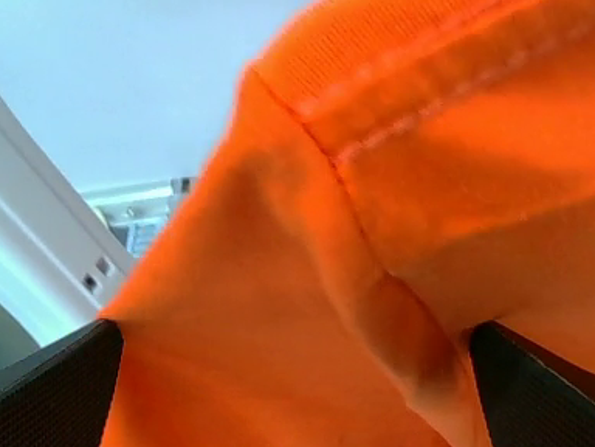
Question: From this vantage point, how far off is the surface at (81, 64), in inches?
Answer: Approximately 21.9 in.

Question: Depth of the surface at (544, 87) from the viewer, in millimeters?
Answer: About 105 mm.

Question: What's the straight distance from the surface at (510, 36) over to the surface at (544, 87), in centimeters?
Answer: Estimated: 1.2 cm.

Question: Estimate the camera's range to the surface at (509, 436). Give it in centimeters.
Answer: Maybe 12.3 cm.

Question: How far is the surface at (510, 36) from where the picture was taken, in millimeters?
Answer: Maybe 99 mm.

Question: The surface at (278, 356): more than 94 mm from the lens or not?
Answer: Yes

